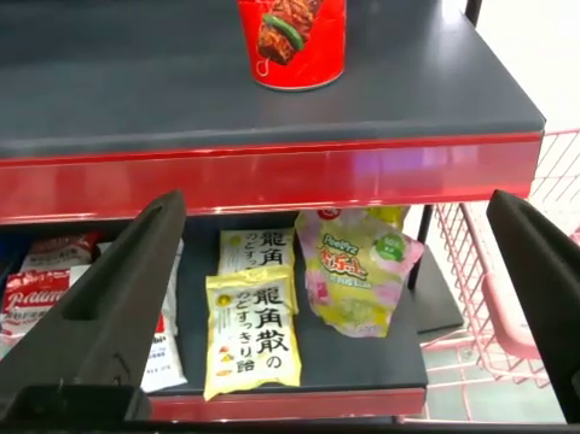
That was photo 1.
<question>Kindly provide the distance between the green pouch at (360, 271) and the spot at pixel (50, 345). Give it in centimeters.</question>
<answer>46.8</answer>
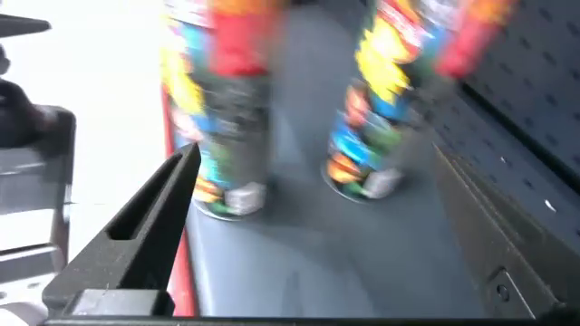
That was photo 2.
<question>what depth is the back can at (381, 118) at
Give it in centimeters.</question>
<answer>19.8</answer>
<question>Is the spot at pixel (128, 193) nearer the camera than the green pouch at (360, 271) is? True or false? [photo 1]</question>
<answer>true</answer>
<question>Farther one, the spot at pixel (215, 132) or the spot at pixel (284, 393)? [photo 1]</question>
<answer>spot at pixel (284, 393)</answer>
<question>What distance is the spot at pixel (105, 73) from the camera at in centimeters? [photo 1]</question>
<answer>31.3</answer>
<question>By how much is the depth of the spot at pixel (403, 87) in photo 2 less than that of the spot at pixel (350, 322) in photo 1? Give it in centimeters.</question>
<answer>39.7</answer>
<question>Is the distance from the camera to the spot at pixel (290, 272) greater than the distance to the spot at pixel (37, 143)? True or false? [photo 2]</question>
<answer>false</answer>
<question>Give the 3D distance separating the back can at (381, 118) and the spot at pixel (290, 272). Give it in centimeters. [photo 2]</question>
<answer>13.7</answer>
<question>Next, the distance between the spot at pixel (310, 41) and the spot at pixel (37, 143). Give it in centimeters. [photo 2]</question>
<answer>44.7</answer>
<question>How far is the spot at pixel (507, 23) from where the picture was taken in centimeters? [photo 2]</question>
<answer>26.7</answer>
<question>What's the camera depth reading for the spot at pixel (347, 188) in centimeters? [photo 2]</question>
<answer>27.2</answer>
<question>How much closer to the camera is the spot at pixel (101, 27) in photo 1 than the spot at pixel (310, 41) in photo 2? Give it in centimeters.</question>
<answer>7.6</answer>
